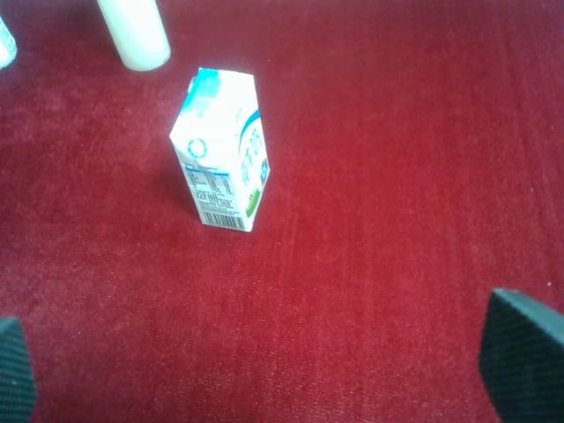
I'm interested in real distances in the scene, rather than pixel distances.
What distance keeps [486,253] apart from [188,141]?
0.746 ft

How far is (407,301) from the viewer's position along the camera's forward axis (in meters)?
0.382

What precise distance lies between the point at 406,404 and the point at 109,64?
0.414m

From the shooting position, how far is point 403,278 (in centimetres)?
39.1

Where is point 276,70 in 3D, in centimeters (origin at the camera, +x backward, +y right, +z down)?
(-51.7, -1.1, -14.6)

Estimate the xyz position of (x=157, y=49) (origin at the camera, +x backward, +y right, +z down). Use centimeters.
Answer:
(-52.0, -12.4, -16.5)

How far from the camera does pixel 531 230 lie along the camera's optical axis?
40.5 cm

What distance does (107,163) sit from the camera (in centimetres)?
46.8

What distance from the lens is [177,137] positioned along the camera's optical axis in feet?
1.124

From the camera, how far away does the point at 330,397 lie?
35.1 cm

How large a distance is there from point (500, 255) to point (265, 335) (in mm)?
179

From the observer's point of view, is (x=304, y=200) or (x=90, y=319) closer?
(x=90, y=319)

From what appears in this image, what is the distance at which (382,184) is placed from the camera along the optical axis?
437 millimetres

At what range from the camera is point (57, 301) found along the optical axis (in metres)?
0.400

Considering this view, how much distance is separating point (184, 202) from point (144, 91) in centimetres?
13.8

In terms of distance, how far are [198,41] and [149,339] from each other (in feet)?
1.022

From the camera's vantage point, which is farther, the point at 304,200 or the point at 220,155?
the point at 304,200

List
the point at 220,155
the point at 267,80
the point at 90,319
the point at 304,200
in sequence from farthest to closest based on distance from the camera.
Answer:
1. the point at 267,80
2. the point at 304,200
3. the point at 90,319
4. the point at 220,155

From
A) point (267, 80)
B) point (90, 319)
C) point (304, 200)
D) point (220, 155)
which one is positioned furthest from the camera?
point (267, 80)

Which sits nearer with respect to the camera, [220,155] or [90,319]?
[220,155]

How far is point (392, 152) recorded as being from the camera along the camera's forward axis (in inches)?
17.87

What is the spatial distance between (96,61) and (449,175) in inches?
14.05

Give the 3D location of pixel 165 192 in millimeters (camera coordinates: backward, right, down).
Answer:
(-447, -101, -25)
